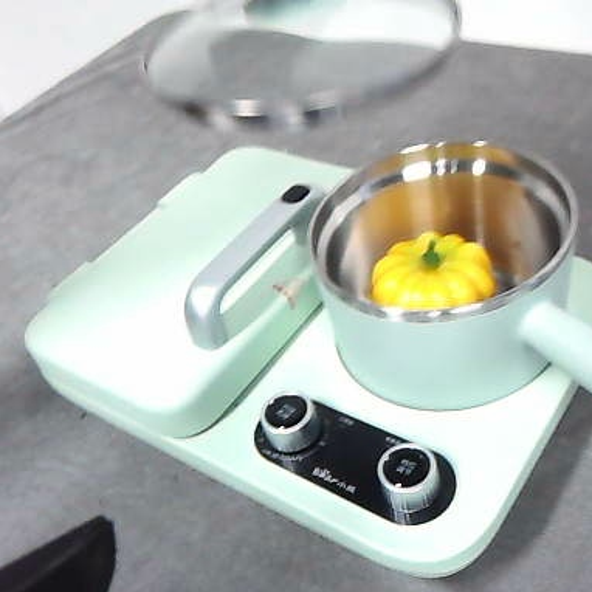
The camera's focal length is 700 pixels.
(1) Do you disagree or agree: the gripper isn't to the right of the lid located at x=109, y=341 in the wrist camera image.
Solution: disagree
(2) Suppose this photo were printed on window glass so it reads correctly from indoors. Seen from outdoors, is the lid to the right or left of the yellow pumpkin?
Solution: right
(3) If this photo were flipped top-to-bottom, would the knob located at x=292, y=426 appear to the right or left of the yellow pumpkin?
Solution: left
(4) After a horizontal flip of this photo, the knob would be on which side of the gripper: right or left?
Solution: right
